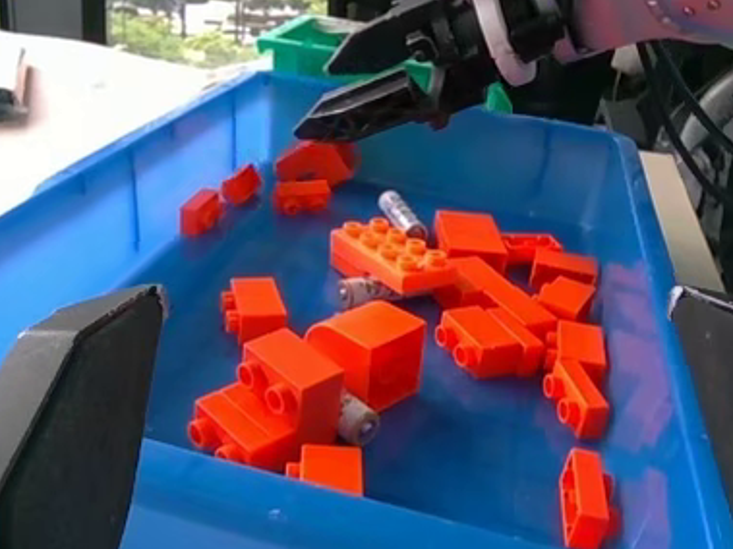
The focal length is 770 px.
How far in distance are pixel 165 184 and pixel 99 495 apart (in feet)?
0.988

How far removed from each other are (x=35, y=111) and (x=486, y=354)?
0.428 metres

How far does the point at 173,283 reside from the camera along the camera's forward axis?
0.346 m

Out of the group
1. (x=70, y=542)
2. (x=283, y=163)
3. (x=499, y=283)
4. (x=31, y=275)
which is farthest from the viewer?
(x=283, y=163)

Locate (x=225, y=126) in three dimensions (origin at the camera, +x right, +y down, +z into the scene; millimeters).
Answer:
(-80, -83, 432)

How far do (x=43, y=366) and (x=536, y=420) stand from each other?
0.237 metres

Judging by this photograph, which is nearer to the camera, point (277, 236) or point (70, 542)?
point (70, 542)

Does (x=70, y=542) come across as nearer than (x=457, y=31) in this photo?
Yes

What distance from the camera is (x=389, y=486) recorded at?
9.71 inches

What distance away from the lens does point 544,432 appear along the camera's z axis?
0.281 metres

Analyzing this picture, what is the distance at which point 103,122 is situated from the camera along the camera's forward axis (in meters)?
0.557

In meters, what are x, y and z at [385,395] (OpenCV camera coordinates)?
(0.007, 0.044, 0.276)

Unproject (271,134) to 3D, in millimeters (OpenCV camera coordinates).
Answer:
(-61, -90, 491)

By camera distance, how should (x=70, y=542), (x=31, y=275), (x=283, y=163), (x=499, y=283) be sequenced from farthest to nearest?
1. (x=283, y=163)
2. (x=499, y=283)
3. (x=31, y=275)
4. (x=70, y=542)

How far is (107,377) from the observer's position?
8.2 cm

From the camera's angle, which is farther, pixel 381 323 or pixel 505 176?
pixel 505 176

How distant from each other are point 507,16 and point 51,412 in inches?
12.88

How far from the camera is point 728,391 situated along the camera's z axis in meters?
0.091

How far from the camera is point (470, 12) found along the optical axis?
36.5 centimetres

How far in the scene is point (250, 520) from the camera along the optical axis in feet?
0.516

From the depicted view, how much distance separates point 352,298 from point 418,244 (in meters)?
0.043

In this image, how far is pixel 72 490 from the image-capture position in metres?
0.073

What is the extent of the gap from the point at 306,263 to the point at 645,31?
18.8cm
